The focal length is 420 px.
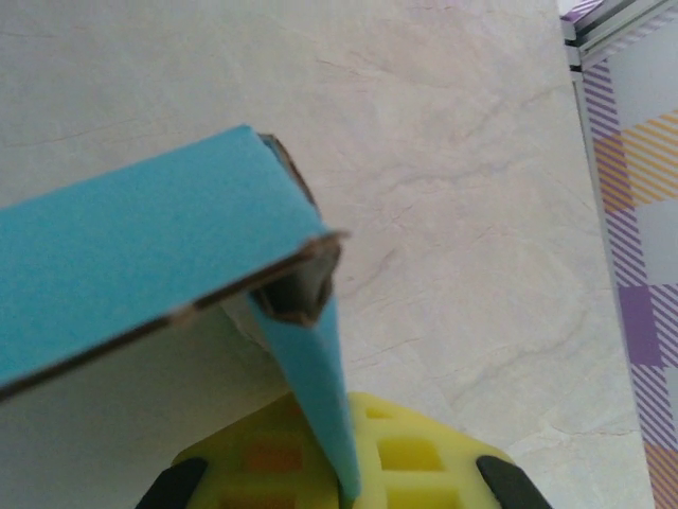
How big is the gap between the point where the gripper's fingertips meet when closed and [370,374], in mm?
217

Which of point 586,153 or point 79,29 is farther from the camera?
point 586,153

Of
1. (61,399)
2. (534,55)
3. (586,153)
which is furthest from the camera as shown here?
(586,153)

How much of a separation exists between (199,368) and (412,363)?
15.5cm

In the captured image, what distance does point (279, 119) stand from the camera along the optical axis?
0.301m

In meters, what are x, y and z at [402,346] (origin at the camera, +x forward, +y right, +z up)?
(0.314, 0.051, -0.068)

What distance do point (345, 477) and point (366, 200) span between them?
26.9 cm

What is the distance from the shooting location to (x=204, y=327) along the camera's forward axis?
26.6cm

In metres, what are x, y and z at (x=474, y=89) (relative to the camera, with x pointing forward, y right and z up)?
(0.374, 0.126, 0.150)

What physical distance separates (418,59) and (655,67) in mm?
276

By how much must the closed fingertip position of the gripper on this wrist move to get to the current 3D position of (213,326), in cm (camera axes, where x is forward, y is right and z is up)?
(17.6, -8.0, -1.0)

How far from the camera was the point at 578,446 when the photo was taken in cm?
36.6

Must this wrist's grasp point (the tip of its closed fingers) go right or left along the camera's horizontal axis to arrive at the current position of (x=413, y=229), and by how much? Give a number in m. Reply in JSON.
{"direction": "right", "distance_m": 0.062}

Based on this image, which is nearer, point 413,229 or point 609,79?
point 413,229

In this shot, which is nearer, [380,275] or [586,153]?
[380,275]

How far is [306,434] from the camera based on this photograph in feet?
0.234

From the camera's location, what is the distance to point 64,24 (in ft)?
0.839

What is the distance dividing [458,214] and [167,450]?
27.4 centimetres

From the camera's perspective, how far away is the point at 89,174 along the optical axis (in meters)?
0.251

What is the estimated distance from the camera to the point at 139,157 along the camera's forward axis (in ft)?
0.861

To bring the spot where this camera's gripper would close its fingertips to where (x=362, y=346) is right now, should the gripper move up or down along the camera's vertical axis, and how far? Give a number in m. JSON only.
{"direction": "down", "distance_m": 0.030}

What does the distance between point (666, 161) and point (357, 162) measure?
1.133 ft

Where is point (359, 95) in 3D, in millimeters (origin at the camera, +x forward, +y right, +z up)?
(329, 20, 126)

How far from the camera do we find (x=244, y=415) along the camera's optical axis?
267 millimetres

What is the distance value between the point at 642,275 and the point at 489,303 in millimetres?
235

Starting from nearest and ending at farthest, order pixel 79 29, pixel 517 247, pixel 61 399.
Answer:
pixel 61 399, pixel 79 29, pixel 517 247

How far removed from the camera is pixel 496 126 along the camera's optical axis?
378 millimetres
